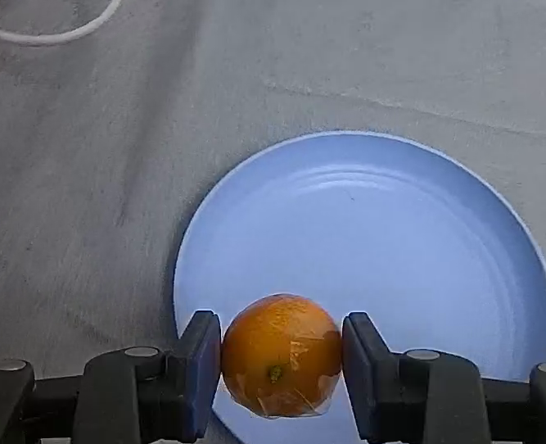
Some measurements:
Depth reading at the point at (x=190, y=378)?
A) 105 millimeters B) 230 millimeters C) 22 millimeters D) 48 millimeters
A) 105 millimeters

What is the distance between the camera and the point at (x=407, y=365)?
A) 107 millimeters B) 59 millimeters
A) 107 millimeters

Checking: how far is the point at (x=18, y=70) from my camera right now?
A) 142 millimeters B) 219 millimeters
B) 219 millimeters

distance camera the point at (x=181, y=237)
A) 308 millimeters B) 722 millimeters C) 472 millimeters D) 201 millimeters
A) 308 millimeters

